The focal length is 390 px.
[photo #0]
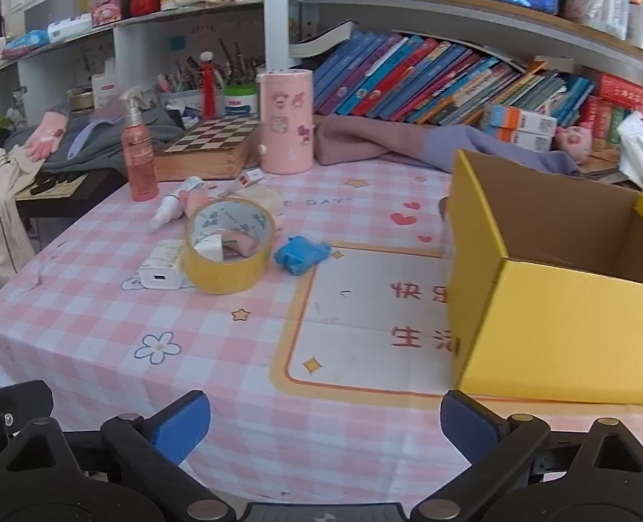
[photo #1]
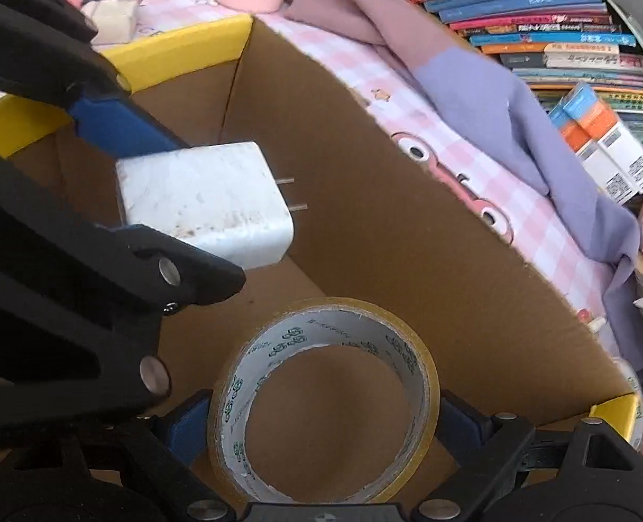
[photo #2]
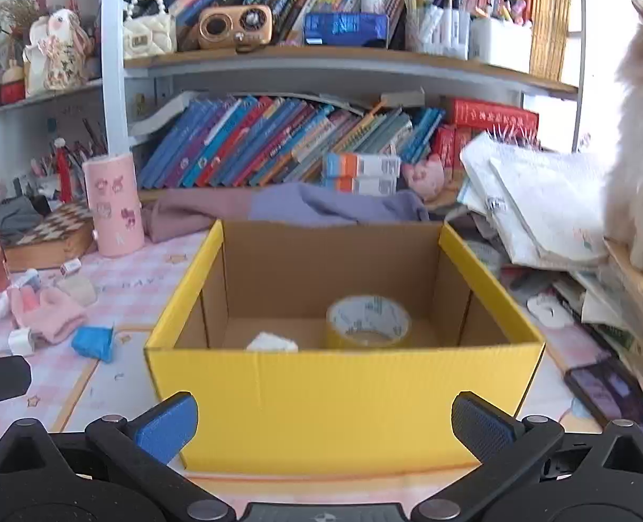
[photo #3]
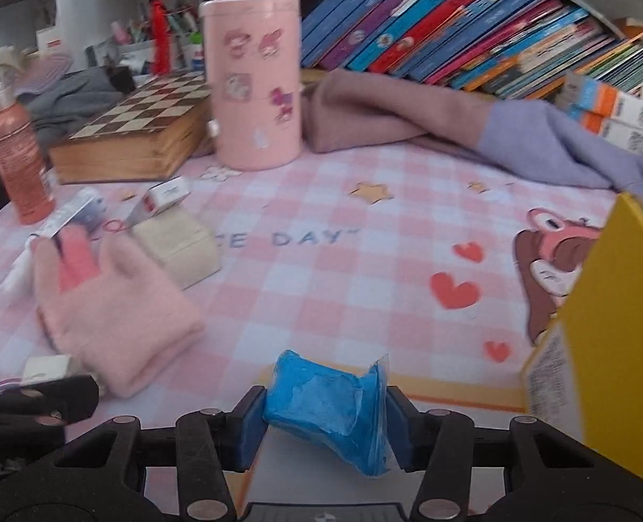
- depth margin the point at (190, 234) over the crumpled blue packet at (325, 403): 4 in
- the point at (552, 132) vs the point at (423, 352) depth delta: 7 in
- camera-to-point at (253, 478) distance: 6 in
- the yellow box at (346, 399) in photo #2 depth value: 9 in
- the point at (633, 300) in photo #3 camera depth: 4 in
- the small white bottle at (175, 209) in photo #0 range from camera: 19 in
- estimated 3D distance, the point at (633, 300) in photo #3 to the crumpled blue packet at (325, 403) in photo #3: 5 in
